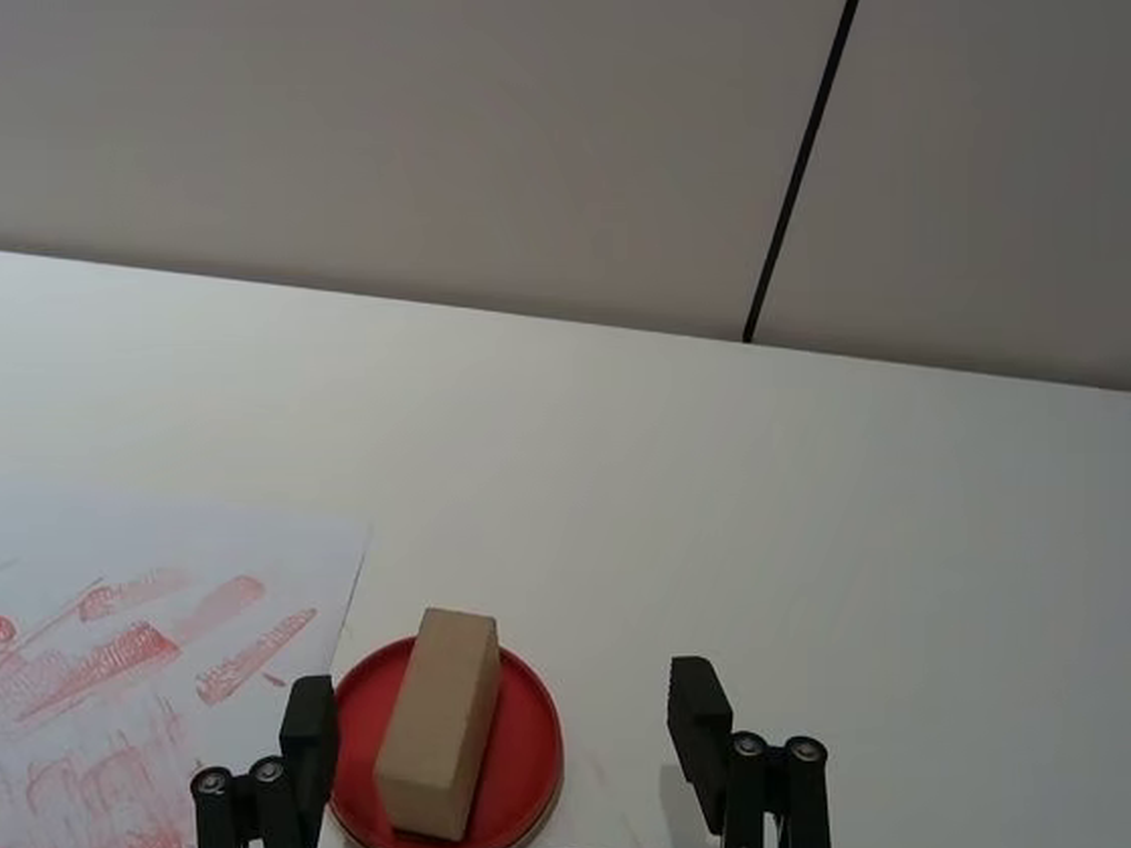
From where this photo was taken, how far away is the stamp? Answer in a sentence.
=> The camera depth at the stamp is 18.8cm.
Actual length of the stamp, please. Answer in a sentence.
=> The physical length of the stamp comes to roughly 5.5cm.
